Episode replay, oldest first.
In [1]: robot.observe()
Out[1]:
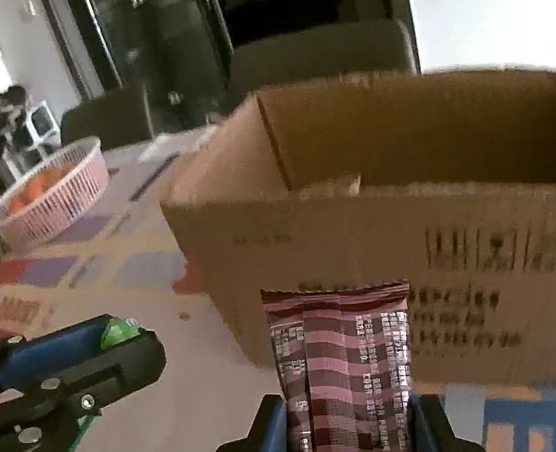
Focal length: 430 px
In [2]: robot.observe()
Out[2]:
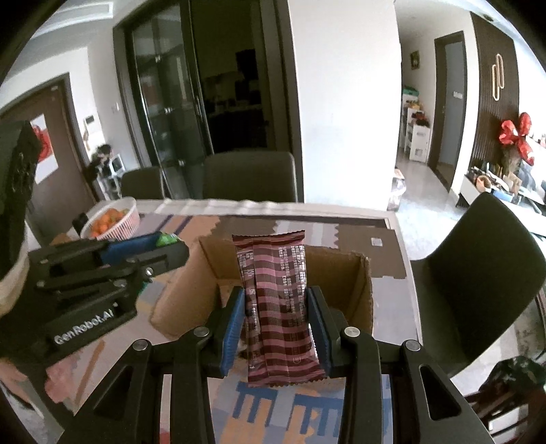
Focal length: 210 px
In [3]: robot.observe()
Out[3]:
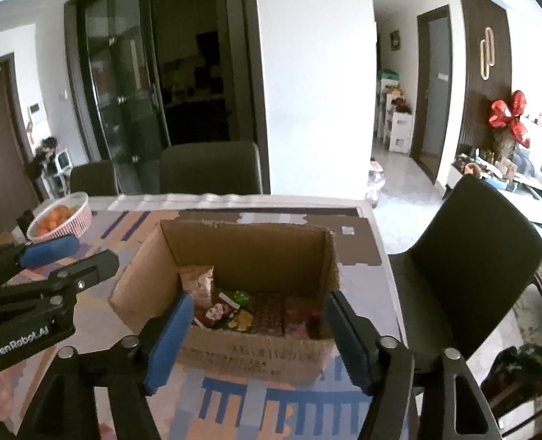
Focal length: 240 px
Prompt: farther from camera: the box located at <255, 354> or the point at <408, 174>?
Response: The point at <408, 174> is the farther one.

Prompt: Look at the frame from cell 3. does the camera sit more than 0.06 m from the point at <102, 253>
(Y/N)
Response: Y

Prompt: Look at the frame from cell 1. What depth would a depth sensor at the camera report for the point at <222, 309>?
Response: 0.262 m from the camera.

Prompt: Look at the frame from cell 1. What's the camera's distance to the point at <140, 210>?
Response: I'd say 0.589 m.

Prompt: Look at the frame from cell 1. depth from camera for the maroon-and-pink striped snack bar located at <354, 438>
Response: Maybe 0.100 m.

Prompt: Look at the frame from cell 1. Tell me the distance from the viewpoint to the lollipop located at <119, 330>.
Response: Somewhere near 0.153 m.

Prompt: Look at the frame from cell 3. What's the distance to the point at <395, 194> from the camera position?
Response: It's 2.078 m away.

